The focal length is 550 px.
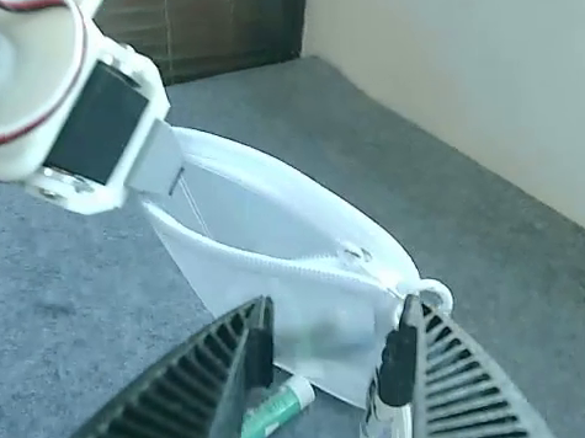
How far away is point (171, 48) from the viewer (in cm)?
70.0

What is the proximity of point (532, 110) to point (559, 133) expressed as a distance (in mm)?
35

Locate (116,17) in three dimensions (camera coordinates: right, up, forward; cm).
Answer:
(-20.3, 23.2, 64.6)

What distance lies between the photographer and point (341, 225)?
0.641 ft

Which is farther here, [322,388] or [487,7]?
[487,7]

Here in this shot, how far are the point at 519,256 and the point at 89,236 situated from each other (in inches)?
14.70

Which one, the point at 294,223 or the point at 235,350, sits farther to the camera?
the point at 294,223

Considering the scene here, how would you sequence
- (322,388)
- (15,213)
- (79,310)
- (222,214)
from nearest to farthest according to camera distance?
(222,214) → (322,388) → (79,310) → (15,213)

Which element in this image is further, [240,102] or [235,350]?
[240,102]

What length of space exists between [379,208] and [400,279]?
1.153 ft

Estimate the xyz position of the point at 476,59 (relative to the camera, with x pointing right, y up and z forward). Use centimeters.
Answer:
(18.7, 16.3, 55.8)

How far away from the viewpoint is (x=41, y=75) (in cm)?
13.8

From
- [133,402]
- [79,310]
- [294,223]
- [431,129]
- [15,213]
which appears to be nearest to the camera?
[133,402]

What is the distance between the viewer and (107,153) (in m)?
0.160

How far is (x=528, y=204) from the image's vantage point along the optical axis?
54.4 centimetres

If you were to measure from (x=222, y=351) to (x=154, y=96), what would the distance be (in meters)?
0.091

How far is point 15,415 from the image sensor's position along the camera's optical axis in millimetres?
352

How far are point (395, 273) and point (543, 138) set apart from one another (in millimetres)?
410

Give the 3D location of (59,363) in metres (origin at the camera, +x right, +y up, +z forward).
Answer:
(-0.155, -0.097, 0.381)

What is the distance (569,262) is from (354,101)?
335mm

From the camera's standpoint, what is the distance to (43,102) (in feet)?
0.448

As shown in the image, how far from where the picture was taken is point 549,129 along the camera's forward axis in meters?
0.517

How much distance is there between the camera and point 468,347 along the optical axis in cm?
10.6
